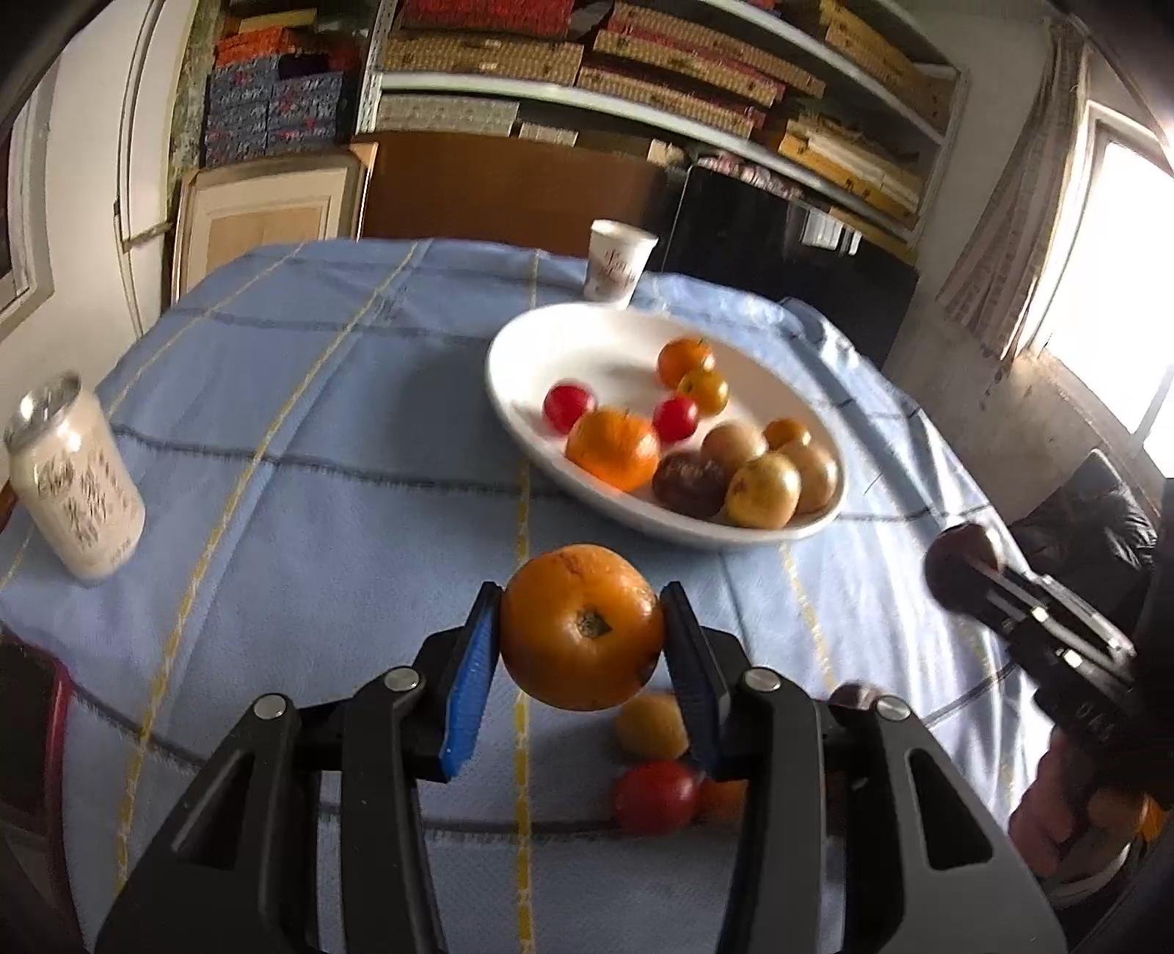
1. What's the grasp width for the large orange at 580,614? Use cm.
Approximately 4.0 cm.
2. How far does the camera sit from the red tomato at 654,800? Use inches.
Approximately 4.7 in.
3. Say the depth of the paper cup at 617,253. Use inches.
Approximately 16.7 in.
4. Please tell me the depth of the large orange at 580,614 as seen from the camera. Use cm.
Approximately 10.4 cm.
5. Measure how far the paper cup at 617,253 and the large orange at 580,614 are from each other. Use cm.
Approximately 41.9 cm.
